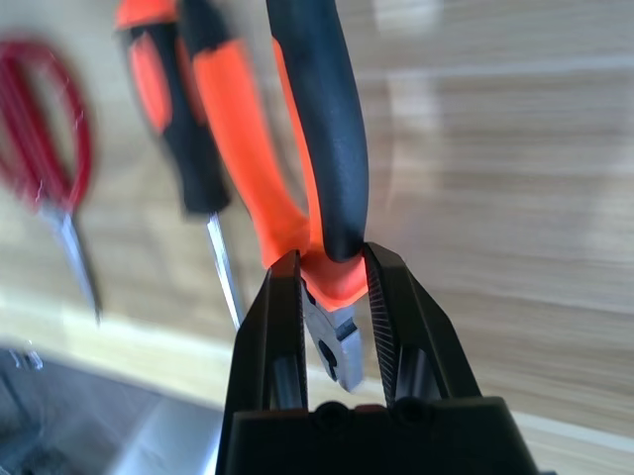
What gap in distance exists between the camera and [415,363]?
0.086 m

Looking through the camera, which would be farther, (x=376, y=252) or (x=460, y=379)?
(x=376, y=252)

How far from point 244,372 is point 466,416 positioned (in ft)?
0.140

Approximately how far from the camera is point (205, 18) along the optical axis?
0.453ft

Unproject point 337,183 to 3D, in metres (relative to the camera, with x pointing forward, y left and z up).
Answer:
(0.119, -0.008, 0.016)

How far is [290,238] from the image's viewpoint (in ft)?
0.489

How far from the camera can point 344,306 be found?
0.143 meters

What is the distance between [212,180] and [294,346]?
100 millimetres

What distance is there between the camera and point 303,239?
14.7 cm

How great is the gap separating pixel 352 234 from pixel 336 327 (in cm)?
4.0

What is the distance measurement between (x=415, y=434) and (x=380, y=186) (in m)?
0.101

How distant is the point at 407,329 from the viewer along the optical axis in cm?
9.0

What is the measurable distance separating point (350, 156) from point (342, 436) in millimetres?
78

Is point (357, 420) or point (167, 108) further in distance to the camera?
point (167, 108)

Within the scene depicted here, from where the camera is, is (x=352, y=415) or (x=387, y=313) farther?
(x=387, y=313)

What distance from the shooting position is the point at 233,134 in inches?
5.90

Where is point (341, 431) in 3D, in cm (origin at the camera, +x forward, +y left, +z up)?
(6.2, -0.5, -3.1)

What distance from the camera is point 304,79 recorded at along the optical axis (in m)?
0.107

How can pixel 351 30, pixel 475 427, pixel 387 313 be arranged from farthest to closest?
pixel 351 30 → pixel 387 313 → pixel 475 427

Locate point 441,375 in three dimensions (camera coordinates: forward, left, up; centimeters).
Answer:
(7.8, -2.6, -2.8)

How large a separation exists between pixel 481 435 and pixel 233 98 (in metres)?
0.130

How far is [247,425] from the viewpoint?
63 mm

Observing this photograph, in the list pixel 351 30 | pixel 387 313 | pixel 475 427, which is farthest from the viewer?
pixel 351 30
